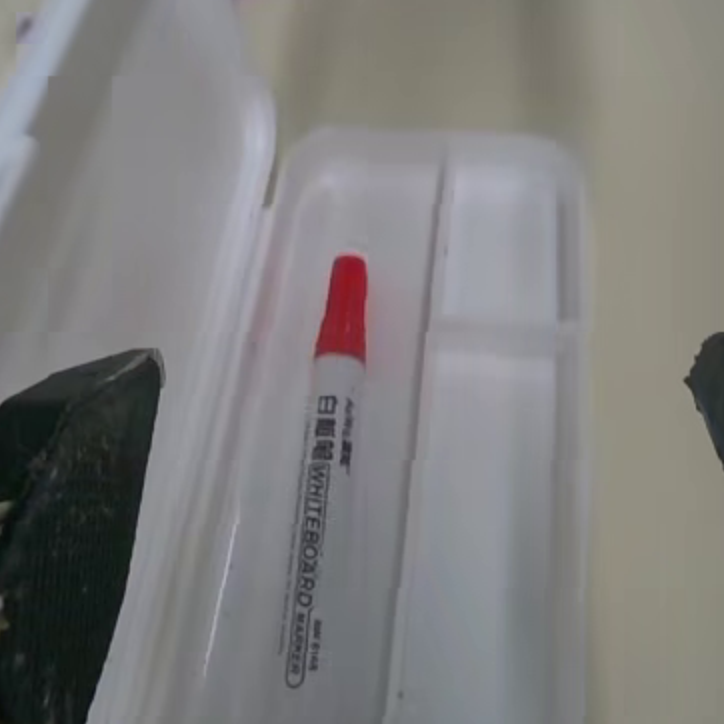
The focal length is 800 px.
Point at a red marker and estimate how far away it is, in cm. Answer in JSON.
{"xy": [303, 711], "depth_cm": 17.4}
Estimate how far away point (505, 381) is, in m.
0.212
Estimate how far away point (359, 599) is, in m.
0.188
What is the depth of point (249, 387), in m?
0.215
